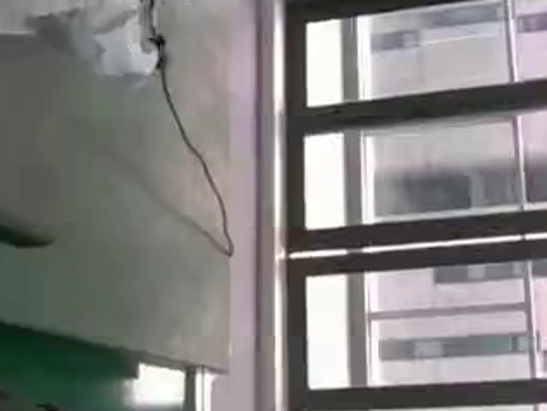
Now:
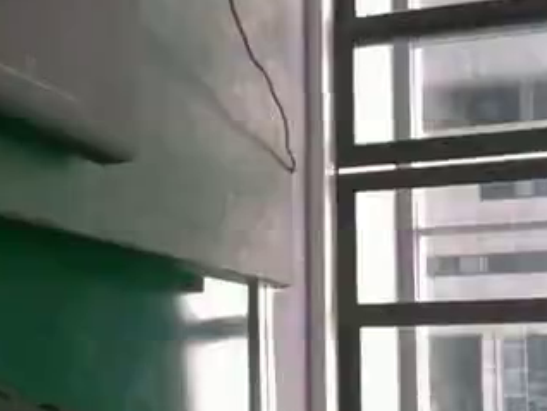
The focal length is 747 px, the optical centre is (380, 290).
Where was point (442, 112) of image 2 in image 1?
[394, 199]
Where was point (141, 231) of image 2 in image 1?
[64, 315]
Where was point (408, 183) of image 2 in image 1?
[360, 267]
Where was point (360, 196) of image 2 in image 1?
[311, 281]
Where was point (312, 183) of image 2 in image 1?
[262, 267]
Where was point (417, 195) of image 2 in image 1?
[369, 279]
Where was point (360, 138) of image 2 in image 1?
[311, 223]
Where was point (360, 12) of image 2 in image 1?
[311, 103]
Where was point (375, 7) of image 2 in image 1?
[326, 98]
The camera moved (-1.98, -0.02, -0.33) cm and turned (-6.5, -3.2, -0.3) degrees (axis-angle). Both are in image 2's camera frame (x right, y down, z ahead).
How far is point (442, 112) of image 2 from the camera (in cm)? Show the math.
Same point in image 1: (394, 199)
Lens distortion: small
Corrected for the turn = (394, 199) rotated by (6.5, 3.2, 0.3) degrees = (437, 111)
Shift in x = 437 - 442 = -5 px, too small to triangulate
Estimated depth ~ 286.4 cm
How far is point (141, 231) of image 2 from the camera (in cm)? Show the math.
Same point in image 1: (64, 315)
Lens distortion: small
Corrected for the turn = (64, 315) rotated by (6.5, 3.2, 0.3) degrees = (111, 229)
Shift in x = 111 - 141 = -30 px
Pixels from centre = 111 - 380 = -269 px
Depth = (focal length * move right - pixels from centre * move ahead) / shift = (747 * (-1.98) - (-269) * (-0.33)) / (-30) = (-1479.06 - 88.77) / (-30) = -1567.83 / (-30) = 52.3 cm
